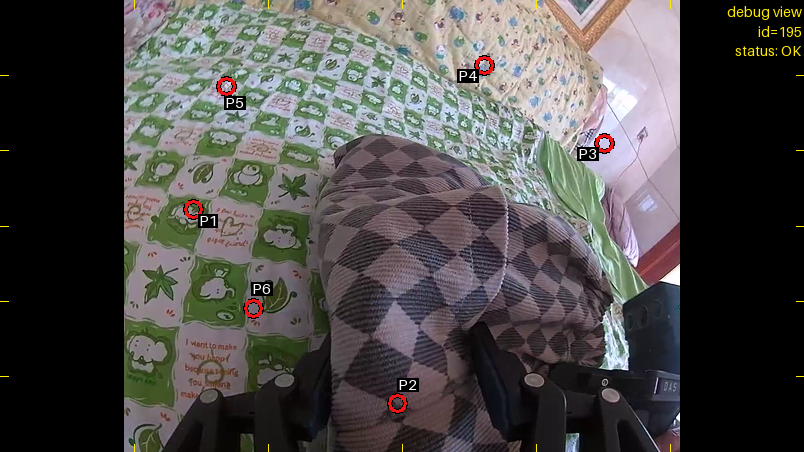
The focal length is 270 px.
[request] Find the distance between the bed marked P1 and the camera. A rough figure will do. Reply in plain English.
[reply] Looking through the camera, the bed marked P1 is about 15 cm away.
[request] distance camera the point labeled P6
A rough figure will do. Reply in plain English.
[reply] By my estimate, the point labeled P6 is 14 cm from the camera.
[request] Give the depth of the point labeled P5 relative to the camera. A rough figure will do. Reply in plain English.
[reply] The point labeled P5 has a depth from the camera of 25 cm.
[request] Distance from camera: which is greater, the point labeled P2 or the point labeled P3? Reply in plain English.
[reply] Ranking the point labeled P2 and the point labeled P3 by depth, the farther comes out as the point labeled P3.
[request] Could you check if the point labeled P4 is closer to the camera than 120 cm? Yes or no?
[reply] Yes.
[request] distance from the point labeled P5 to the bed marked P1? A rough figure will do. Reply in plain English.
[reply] The segment joining the point labeled P5 and the bed marked P1 has a length of 19 cm.
